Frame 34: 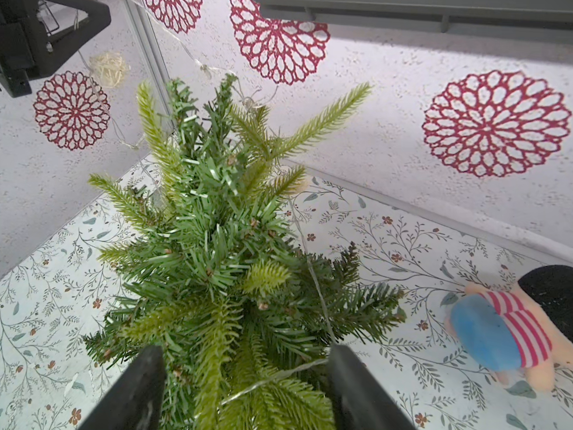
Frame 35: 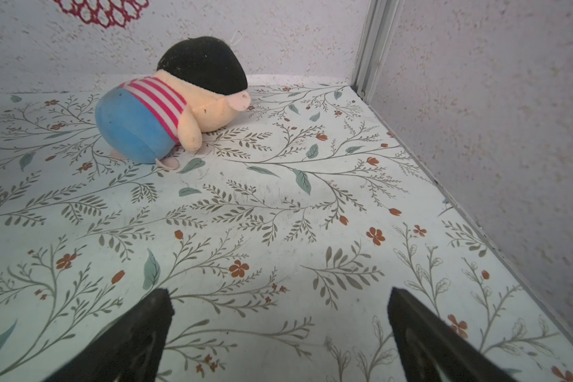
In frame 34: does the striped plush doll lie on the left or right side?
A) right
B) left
A) right
